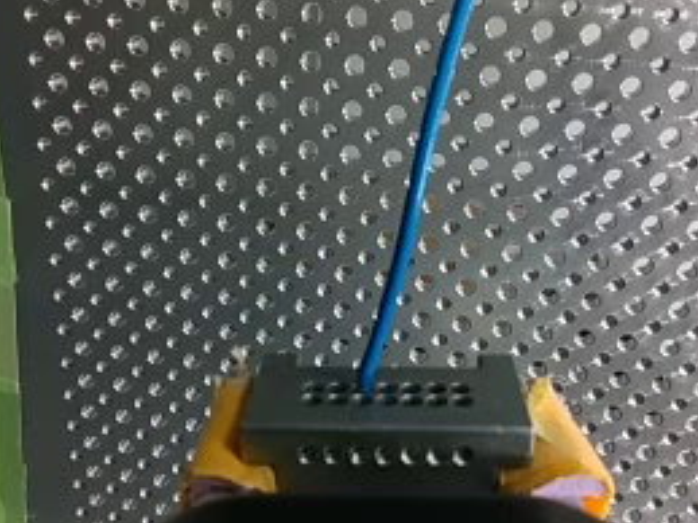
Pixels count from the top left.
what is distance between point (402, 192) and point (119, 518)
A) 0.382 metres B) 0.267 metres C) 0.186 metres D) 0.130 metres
B)
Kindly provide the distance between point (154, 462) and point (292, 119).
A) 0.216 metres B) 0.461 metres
A)
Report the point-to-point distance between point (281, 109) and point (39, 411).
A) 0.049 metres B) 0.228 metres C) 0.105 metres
B)
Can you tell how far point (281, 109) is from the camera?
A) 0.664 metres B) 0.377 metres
B)
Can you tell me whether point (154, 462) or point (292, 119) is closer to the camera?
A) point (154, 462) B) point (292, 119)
B)
